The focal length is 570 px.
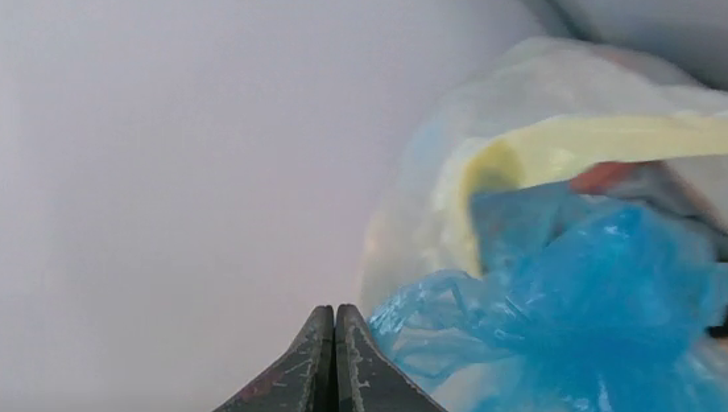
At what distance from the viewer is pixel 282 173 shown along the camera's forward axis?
2.108 feet

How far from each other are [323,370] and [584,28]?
1.928 feet

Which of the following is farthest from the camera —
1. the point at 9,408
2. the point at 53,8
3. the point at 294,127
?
the point at 9,408

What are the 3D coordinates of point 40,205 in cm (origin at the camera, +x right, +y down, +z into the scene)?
(-34.5, -0.1, 59.6)

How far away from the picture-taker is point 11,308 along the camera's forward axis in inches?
25.15

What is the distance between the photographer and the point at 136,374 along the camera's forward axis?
28.31 inches

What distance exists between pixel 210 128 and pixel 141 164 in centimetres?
8.3

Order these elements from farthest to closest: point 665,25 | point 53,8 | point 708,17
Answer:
point 53,8, point 665,25, point 708,17

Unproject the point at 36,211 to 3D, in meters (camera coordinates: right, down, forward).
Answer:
(-0.350, 0.006, 0.598)

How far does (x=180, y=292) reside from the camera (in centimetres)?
68.1

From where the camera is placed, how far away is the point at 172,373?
730 mm

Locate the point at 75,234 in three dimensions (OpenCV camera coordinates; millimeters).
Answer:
(-318, 31, 618)

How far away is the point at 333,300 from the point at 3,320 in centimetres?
39.1

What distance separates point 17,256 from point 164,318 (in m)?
0.177

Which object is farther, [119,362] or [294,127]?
[119,362]

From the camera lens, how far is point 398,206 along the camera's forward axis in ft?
1.446

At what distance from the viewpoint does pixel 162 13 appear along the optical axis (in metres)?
0.543

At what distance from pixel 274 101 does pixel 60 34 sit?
210mm

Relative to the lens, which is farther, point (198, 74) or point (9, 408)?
point (9, 408)

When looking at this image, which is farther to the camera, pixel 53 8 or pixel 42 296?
pixel 42 296

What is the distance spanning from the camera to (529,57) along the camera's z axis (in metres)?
0.432

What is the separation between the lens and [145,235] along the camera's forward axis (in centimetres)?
63.8
